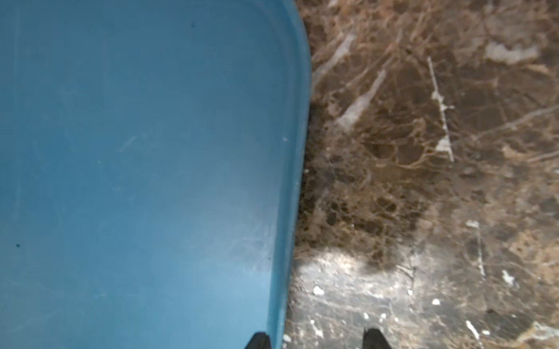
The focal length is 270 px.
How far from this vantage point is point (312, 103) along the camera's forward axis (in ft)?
0.322

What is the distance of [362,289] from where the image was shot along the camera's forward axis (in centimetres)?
11.1

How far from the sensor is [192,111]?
113 millimetres

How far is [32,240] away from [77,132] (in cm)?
6.3

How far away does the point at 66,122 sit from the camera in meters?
0.128

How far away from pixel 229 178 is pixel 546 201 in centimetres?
12.1

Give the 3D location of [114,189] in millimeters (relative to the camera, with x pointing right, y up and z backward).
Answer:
(-71, -7, -129)

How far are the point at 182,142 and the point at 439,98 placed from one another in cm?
9.9

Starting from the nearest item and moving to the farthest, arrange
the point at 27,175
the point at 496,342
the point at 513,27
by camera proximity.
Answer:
the point at 513,27 → the point at 496,342 → the point at 27,175

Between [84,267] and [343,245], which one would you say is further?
[84,267]

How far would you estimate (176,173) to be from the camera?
12.0 centimetres

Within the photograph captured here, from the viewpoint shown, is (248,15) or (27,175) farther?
(27,175)

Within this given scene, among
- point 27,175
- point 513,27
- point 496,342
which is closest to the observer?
point 513,27

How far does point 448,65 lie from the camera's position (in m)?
0.083

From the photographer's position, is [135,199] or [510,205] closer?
[510,205]

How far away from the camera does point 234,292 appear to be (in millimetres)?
125

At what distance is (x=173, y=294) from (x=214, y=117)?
83mm

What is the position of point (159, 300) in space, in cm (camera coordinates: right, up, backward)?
(-5.8, -5.9, -13.8)

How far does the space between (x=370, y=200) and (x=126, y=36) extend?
0.361ft

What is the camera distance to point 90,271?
5.70 inches

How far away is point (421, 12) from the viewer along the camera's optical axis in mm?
82

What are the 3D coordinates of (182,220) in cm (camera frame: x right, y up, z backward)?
(-4.1, -2.0, -12.4)

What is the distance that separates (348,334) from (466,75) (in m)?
0.112
